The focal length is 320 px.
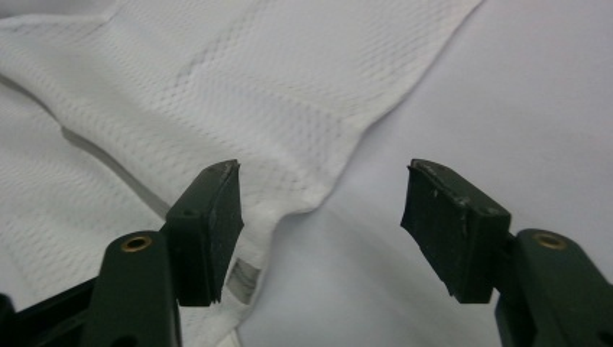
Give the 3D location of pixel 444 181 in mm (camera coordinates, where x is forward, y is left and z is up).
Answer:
(86, -38, -2)

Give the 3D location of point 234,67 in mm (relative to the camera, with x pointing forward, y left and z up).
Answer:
(218, 49, 74)

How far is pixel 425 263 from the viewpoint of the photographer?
5.18 inches

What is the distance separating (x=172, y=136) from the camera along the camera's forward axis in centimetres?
18.4

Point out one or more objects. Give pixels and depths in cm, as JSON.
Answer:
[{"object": "bag", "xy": [239, 80], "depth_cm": 21.1}]

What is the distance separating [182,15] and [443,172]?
0.261m

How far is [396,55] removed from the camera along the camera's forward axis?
194 millimetres

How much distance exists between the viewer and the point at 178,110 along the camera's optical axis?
0.205 m

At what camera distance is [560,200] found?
13.4cm

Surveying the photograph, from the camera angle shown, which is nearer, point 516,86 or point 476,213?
point 476,213

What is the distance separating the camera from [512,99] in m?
0.165

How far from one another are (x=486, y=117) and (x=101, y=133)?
0.716 feet

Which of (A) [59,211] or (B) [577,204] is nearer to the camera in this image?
(B) [577,204]

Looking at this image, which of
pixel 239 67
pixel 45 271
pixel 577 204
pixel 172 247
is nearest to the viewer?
pixel 172 247

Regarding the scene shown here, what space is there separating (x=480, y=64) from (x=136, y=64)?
0.788 feet

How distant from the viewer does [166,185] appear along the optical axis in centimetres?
16.3

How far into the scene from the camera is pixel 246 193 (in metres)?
0.157

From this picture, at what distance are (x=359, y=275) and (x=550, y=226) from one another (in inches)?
3.23
